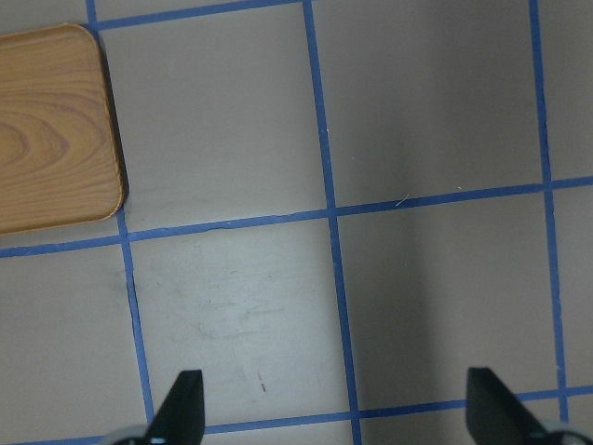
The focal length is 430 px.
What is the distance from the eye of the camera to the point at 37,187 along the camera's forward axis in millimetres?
496

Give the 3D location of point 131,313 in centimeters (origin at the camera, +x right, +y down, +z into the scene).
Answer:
(-19.3, 10.6, 50.6)

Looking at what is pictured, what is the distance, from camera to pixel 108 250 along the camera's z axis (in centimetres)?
50.1

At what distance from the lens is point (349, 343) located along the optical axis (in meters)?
0.499

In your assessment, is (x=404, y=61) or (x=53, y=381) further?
(x=53, y=381)

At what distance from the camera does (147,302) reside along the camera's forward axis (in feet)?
1.655

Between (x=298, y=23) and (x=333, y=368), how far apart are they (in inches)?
15.44

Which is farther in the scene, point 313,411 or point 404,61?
point 313,411

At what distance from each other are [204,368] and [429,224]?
31.0 centimetres

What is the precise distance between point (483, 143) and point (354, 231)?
173mm

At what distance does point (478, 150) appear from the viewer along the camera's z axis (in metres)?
0.476

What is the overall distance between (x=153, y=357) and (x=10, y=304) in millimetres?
180

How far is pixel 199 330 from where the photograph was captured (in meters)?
0.504

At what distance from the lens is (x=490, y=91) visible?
471 millimetres

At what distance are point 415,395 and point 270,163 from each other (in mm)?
317

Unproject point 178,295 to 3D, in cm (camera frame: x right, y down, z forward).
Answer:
(-13.7, 8.5, 50.2)

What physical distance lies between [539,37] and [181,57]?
0.395 meters

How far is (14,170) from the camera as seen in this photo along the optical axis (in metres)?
0.496

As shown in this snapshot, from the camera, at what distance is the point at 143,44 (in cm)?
48.2

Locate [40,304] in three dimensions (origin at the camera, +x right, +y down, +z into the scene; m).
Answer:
(-0.302, 0.097, 0.510)
